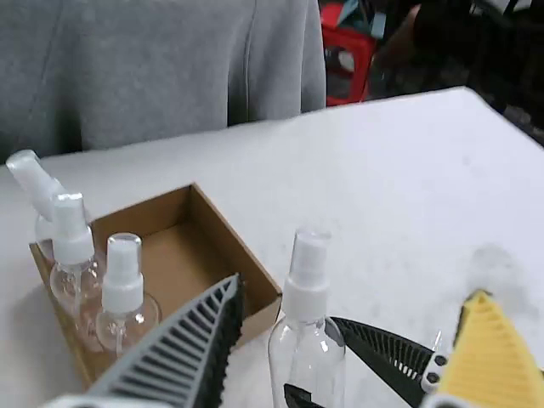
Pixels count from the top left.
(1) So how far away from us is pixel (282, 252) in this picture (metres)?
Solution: 0.404 metres.
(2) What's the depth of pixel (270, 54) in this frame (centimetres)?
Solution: 49.2 centimetres.
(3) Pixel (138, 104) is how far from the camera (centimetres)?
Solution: 44.8 centimetres.
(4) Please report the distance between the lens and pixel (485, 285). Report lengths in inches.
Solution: 16.0 inches.
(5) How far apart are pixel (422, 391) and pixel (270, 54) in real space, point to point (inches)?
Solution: 16.8 inches.
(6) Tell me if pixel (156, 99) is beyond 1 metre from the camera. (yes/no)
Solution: No.
